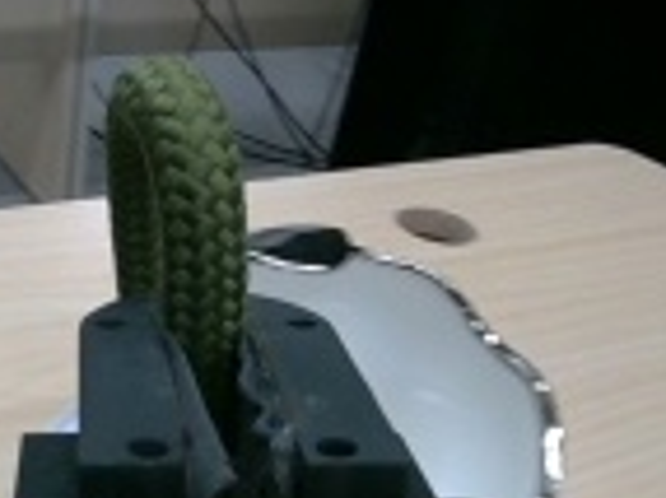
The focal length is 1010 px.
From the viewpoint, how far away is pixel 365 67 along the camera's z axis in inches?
64.70

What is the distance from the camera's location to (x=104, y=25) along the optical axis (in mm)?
1809

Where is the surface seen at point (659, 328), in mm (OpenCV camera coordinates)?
(167, 43, 581)

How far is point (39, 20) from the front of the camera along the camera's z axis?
1.756 m

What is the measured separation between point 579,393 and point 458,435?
0.171 meters

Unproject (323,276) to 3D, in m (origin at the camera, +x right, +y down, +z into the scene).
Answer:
(-0.004, 0.009, 0.335)

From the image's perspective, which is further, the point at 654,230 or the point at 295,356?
the point at 654,230

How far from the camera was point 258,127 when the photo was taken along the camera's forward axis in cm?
216.7

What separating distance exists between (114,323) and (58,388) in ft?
1.089

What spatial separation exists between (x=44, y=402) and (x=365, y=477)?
0.352 metres

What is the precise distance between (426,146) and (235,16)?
1.615 feet

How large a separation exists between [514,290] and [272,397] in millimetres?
509

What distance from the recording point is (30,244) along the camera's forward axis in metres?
0.526

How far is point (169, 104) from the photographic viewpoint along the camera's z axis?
10.0 centimetres

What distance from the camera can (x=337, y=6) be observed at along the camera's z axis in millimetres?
2089

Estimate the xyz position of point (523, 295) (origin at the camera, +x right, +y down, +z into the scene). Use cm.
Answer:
(10.0, 2.6, 58.5)

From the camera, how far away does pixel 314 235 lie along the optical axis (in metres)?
0.317

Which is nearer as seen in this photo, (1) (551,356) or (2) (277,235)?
(2) (277,235)

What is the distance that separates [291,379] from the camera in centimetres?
9.1

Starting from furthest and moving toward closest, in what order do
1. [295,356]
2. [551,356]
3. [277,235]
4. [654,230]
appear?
[654,230]
[551,356]
[277,235]
[295,356]

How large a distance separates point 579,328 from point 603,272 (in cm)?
7.8

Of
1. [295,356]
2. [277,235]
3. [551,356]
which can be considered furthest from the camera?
[551,356]
